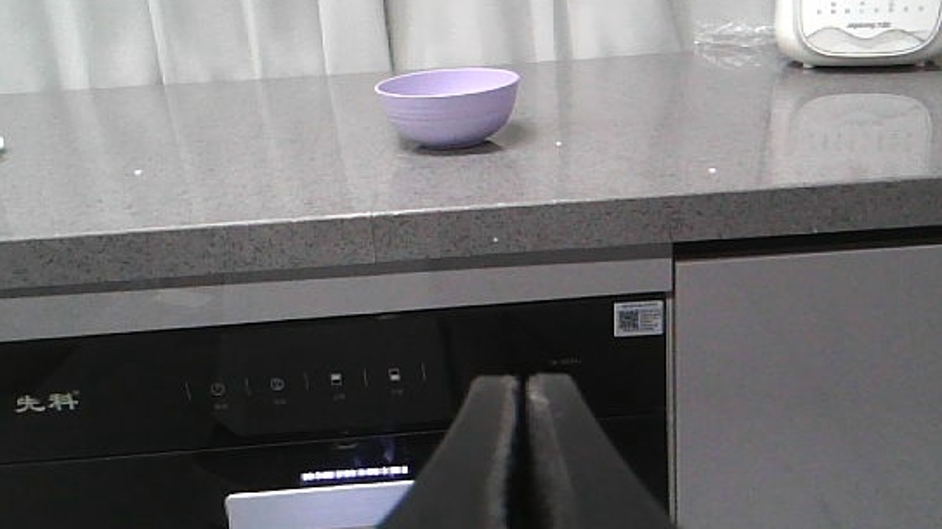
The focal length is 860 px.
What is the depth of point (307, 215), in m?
0.638
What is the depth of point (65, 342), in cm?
67.8
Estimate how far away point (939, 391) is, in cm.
71.2
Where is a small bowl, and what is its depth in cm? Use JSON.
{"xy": [443, 108], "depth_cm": 74.0}
